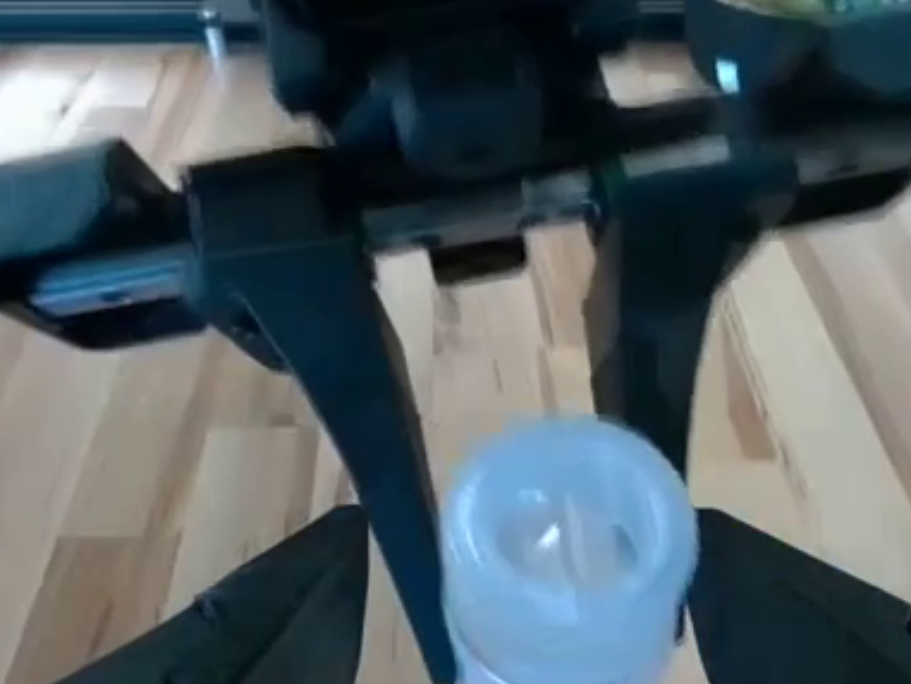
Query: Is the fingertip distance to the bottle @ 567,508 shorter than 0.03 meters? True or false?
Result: True.
